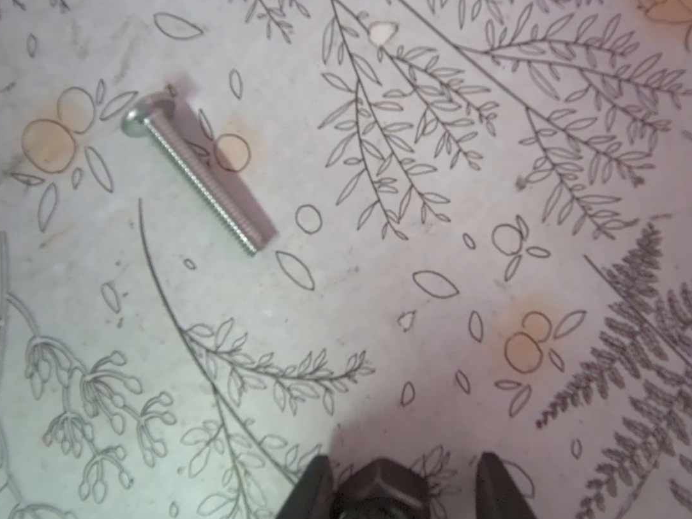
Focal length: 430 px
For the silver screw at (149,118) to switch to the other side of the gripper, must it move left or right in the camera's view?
Right.

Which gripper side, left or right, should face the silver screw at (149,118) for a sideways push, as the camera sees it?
Left.

